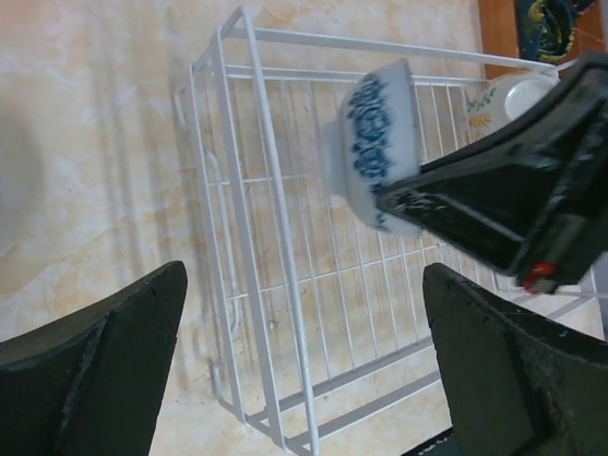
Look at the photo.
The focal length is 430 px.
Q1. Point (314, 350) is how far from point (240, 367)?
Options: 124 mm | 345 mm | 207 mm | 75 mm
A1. 75 mm

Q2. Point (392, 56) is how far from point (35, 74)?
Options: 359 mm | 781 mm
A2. 359 mm

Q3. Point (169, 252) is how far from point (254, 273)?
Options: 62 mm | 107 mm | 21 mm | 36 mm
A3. 107 mm

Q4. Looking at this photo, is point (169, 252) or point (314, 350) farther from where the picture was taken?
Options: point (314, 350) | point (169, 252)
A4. point (314, 350)

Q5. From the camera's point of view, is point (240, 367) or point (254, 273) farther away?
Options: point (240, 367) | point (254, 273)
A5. point (240, 367)

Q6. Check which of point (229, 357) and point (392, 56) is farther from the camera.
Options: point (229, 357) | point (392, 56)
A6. point (392, 56)

